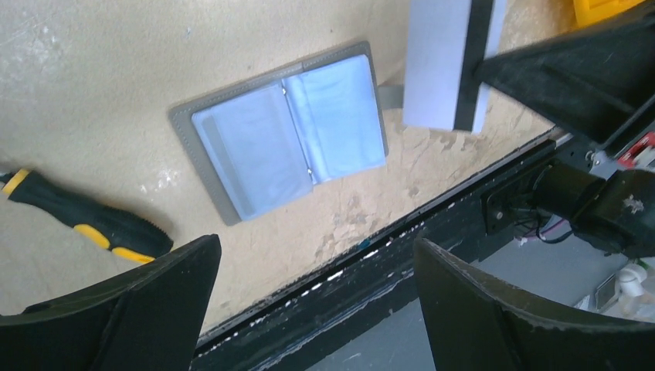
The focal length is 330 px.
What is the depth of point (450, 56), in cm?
20.2
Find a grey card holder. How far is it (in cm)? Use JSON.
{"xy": [283, 133], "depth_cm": 25.6}
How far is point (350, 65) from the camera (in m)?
0.252
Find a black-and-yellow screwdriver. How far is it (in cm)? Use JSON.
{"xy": [123, 233], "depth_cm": 22.0}
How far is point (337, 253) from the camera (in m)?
0.351
